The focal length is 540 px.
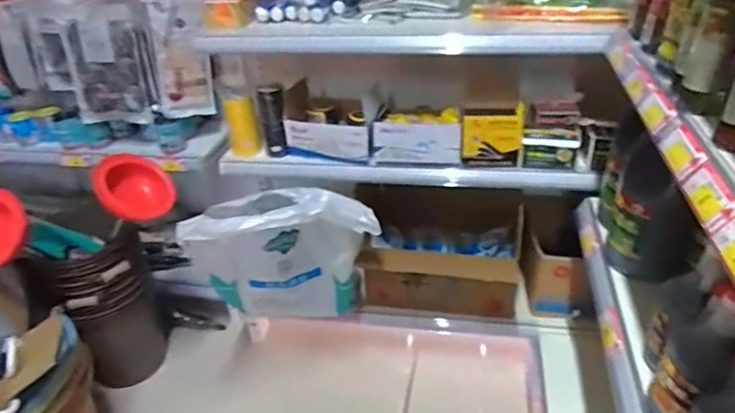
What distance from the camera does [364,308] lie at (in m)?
1.438

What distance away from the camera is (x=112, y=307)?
1345 millimetres

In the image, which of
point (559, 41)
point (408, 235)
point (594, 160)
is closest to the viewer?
point (559, 41)

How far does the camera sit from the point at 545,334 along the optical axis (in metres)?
1.366

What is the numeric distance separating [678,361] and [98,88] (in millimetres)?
1392

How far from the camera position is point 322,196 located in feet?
3.707

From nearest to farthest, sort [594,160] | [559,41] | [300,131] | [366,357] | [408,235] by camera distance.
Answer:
[559,41] → [594,160] → [300,131] → [366,357] → [408,235]

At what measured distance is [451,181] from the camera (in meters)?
1.232

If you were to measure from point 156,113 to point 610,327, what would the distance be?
118.8 centimetres

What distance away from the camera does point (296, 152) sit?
128.7 cm

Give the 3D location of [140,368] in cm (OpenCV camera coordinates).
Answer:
(-67.7, 48.1, 160.5)

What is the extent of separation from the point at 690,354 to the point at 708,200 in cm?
21.8

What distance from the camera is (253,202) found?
3.716 feet

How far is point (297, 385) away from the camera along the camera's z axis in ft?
5.159

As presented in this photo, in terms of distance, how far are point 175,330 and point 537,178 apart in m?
1.139

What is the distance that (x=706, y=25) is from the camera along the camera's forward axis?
597 mm

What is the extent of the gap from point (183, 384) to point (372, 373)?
546 mm

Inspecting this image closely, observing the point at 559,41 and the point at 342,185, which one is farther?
the point at 342,185

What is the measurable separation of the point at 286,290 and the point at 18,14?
1034mm

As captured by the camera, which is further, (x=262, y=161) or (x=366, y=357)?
(x=366, y=357)

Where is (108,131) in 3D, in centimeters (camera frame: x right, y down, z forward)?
(-70.1, -20.2, 145.8)

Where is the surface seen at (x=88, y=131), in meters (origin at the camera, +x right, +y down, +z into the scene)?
(-0.756, -0.204, 1.458)

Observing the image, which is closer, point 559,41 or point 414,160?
point 559,41
